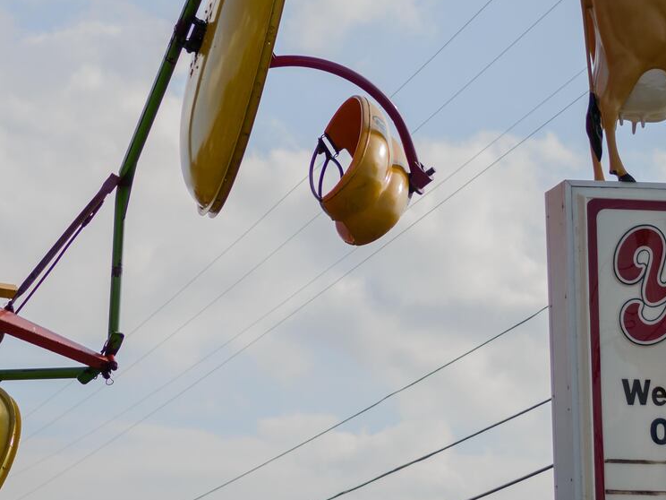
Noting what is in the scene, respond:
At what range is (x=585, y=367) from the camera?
11.4m

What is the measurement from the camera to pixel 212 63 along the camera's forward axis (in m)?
11.7

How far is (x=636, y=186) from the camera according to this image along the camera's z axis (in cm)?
1176

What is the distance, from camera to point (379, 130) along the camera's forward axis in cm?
1244

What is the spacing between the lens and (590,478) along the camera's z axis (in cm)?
1126

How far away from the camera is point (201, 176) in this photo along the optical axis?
38.3 feet

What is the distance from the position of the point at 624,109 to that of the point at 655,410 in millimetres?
2365

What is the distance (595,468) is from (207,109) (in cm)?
325

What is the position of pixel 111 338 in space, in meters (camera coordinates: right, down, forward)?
(-1.56, 0.62, 13.04)

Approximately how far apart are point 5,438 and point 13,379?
465 mm

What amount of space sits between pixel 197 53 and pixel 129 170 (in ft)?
3.70

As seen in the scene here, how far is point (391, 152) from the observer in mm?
12425

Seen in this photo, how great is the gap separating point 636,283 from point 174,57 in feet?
11.8

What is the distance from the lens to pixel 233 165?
1130 centimetres

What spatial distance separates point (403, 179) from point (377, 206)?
336mm

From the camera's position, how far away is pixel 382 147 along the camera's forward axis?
12361mm

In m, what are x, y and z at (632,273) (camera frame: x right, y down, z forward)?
(1.88, 0.15, 11.64)

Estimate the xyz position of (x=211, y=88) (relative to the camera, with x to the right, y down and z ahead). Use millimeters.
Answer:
(-756, -1007, 11520)
